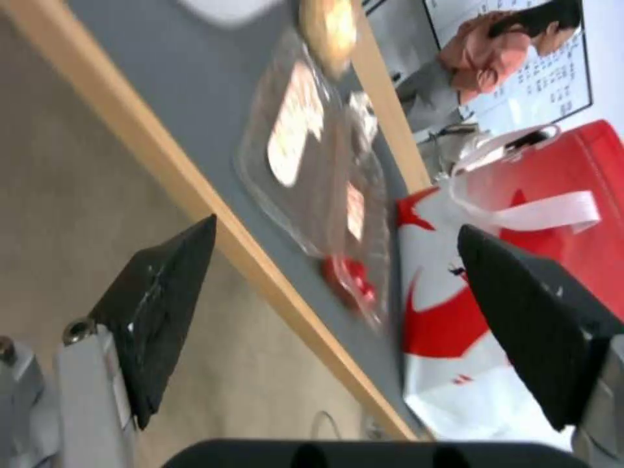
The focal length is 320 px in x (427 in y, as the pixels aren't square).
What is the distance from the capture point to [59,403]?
6.1cm

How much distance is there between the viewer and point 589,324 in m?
0.074

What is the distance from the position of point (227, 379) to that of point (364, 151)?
891mm

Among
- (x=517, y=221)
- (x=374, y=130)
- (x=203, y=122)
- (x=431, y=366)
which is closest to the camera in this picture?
(x=203, y=122)

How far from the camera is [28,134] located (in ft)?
2.563

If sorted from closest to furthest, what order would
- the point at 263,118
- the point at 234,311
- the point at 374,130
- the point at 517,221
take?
the point at 263,118 → the point at 517,221 → the point at 374,130 → the point at 234,311

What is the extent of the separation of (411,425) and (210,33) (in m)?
0.403

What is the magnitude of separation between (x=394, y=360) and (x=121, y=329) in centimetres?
38.4

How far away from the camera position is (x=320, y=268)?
0.312 metres

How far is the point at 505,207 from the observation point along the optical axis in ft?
1.253

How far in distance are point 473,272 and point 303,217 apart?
20.3 cm

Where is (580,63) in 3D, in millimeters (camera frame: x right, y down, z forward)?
(2075, -980, 2411)

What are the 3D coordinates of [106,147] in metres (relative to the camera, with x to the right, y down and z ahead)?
(-0.605, -0.191, 0.933)

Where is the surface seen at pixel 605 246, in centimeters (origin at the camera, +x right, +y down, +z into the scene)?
(29.4, 0.9, 31.3)

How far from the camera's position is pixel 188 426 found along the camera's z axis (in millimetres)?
955

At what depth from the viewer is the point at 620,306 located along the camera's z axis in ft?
0.997

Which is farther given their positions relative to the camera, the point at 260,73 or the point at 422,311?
the point at 422,311

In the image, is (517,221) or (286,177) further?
(517,221)

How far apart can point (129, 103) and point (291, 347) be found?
1.338 m

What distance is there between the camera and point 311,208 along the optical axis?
12.52 inches

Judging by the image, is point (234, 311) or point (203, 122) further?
point (234, 311)

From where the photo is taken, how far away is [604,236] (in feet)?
1.031

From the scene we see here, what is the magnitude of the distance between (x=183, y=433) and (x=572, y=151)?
1030 millimetres
